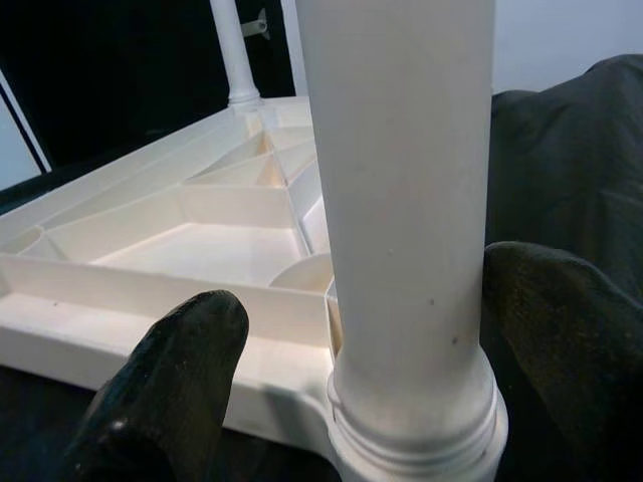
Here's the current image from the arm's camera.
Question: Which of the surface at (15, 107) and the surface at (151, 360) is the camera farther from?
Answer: the surface at (15, 107)

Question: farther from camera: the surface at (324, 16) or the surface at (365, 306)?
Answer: the surface at (365, 306)

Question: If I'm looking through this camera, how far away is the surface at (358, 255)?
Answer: approx. 8.5 cm

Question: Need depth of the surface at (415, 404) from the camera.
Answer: approx. 9.5 cm

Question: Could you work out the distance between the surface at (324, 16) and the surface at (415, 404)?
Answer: approx. 8.3 cm

